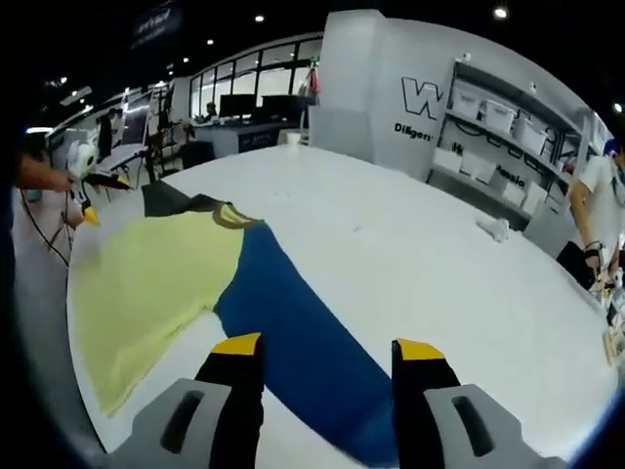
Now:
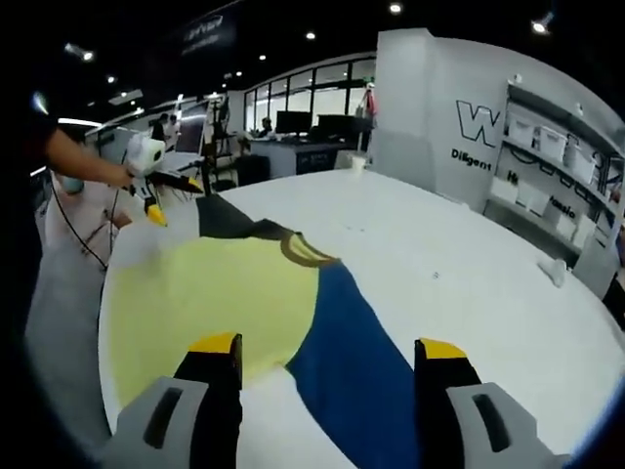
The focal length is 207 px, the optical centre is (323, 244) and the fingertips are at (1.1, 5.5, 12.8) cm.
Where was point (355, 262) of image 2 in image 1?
[281, 223]
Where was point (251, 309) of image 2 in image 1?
[185, 268]
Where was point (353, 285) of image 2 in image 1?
[273, 240]
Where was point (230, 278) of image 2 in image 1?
[170, 247]
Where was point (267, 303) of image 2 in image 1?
[198, 262]
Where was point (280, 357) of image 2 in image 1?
[206, 302]
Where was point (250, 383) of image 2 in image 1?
[184, 327]
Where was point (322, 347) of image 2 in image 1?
[243, 291]
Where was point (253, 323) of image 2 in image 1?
[186, 280]
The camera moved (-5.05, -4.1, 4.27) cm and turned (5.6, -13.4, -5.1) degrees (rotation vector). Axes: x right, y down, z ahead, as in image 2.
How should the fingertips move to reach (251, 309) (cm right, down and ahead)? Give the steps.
Same point in image 1: (185, 268)
Lens distortion: too large to triangulate
Depth by eye ≈ 26.9 cm
Right of the camera ≈ -10.2 cm
Down from the camera ≈ 9.1 cm
Offset = (right, down, depth) - fingertips = (-10.2, 9.1, 26.9) - (1.1, 5.5, 12.8) = (-11.3, 3.6, 14.1) cm
Between the fingers? no
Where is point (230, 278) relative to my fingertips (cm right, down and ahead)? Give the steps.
Same point in image 1: (170, 247)
Lens distortion: too large to triangulate
Depth by eye ≈ 31.6 cm
Right of the camera ≈ -15.4 cm
Down from the camera ≈ 5.7 cm
Offset = (right, down, depth) - fingertips = (-15.4, 5.7, 31.6) - (1.1, 5.5, 12.8) = (-16.5, 0.2, 18.8) cm
Between the fingers? no
